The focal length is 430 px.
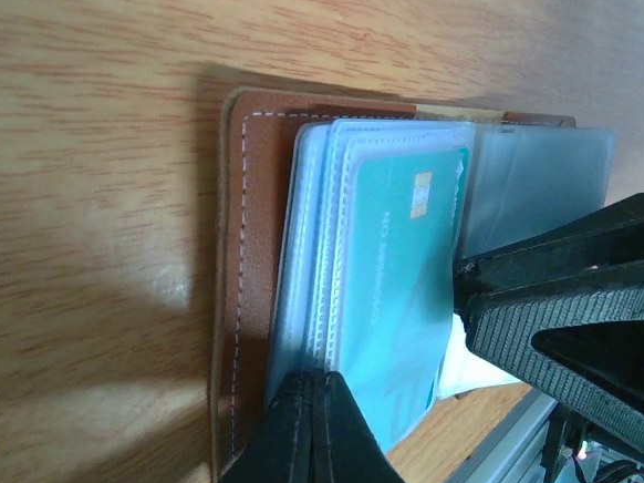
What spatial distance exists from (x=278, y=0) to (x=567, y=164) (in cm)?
13.0

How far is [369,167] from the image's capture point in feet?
0.284

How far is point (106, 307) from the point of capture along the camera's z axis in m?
0.066

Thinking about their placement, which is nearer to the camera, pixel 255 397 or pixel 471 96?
pixel 255 397

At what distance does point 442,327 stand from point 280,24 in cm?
9.6

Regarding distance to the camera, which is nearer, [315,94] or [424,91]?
[315,94]

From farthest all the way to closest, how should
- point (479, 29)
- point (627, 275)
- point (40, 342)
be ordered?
point (479, 29) > point (627, 275) > point (40, 342)

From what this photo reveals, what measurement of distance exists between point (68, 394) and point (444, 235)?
94mm

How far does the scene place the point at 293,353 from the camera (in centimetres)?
8.8

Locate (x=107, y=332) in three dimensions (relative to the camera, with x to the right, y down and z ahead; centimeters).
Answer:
(-3.4, 1.4, 6.7)

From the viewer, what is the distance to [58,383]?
6.3cm

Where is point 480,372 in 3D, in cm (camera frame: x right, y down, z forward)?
(5.6, 4.6, 15.4)

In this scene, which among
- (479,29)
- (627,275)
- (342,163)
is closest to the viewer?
(342,163)

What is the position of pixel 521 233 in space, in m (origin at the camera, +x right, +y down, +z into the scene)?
(0.070, -0.003, 0.152)

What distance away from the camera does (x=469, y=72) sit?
0.130m

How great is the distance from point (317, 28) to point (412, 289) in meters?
0.066

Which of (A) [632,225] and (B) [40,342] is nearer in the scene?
(B) [40,342]

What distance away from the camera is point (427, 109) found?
11.8 centimetres

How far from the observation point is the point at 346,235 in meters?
0.087

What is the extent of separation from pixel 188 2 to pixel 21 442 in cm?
6.9

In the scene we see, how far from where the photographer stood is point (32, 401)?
0.061 m

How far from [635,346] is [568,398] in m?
0.026

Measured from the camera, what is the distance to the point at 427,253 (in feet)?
0.376
